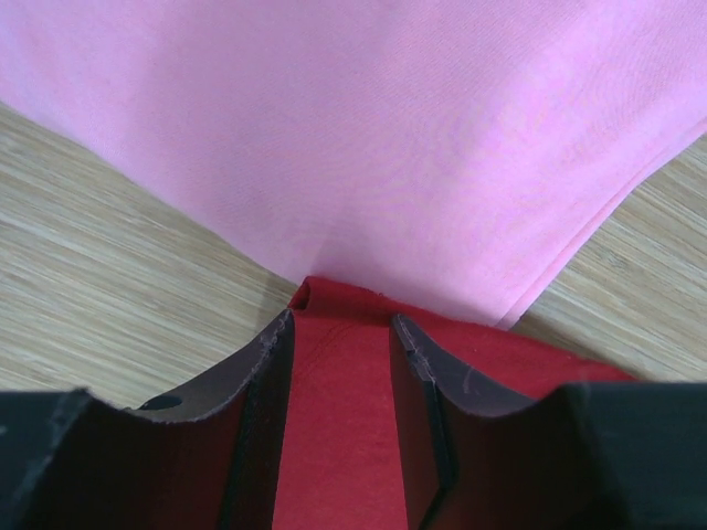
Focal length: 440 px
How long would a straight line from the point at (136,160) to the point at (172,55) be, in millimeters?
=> 35 mm.
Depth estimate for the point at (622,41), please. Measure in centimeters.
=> 13.1 cm.
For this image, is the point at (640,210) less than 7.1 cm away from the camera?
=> No.
